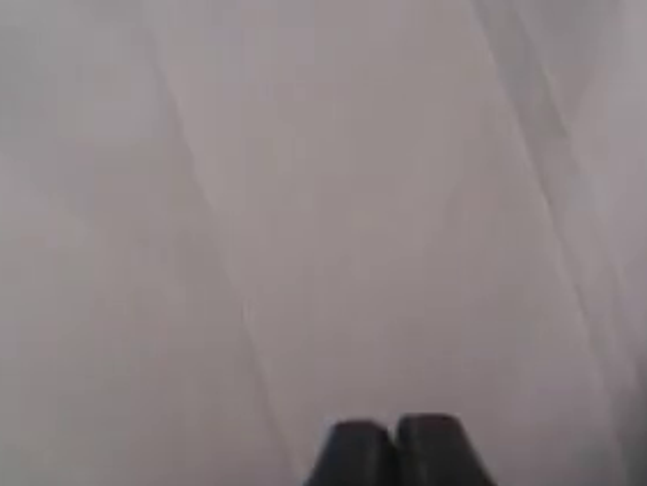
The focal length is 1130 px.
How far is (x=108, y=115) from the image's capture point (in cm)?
66.2

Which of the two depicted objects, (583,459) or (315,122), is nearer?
(315,122)

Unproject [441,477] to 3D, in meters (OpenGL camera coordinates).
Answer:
(0.011, -0.021, -0.101)

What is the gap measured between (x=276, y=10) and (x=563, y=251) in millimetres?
243

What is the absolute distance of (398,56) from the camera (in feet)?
2.171

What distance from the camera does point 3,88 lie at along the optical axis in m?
0.649

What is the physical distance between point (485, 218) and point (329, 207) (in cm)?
10.0

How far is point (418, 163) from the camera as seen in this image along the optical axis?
69.1cm

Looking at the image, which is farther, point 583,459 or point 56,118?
point 583,459

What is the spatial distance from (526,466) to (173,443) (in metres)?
0.246

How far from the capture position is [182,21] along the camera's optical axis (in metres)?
0.643

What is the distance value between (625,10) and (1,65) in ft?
1.190

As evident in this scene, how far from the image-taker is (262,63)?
0.656 meters

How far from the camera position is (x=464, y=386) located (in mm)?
762

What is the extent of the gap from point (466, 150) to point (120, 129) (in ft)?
0.683

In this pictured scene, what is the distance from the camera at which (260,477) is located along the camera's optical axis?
2.554 ft

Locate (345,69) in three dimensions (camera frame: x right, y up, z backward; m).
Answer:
(0.013, 0.102, -0.662)

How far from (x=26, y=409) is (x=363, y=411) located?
21.7cm

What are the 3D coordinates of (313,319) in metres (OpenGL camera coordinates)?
(-0.006, -0.049, -0.729)

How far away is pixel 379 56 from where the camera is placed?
661mm
